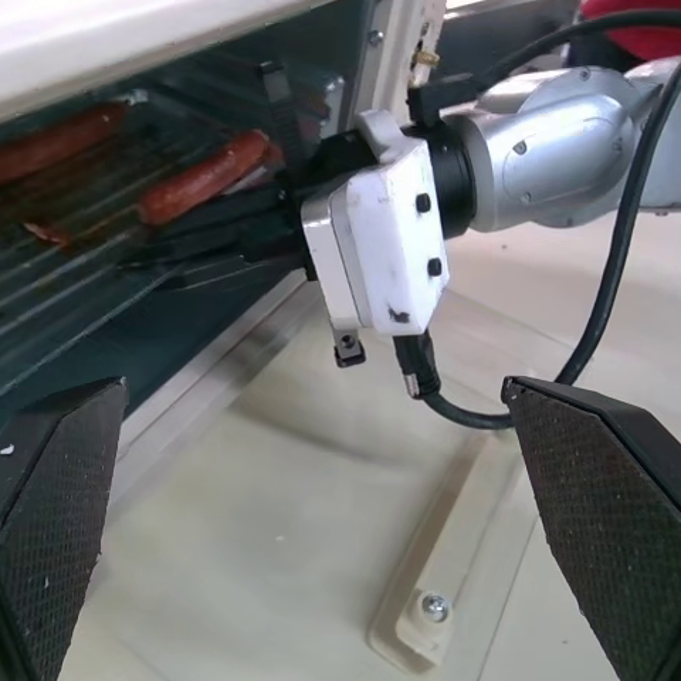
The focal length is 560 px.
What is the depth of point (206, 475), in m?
0.253
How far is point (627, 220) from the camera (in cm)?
18.4
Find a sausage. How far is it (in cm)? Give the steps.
Pixel: (2, 163)
Edges: (38, 131), (52, 165)
Size in pixels = √((52 − 38)² + (165 − 131)²) = 37 px
Real size ≈ 1.9 cm
Distance = focal length × real size / size in pixels = 560 × 1.9 / 37 = 28.8 cm
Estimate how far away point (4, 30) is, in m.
0.110
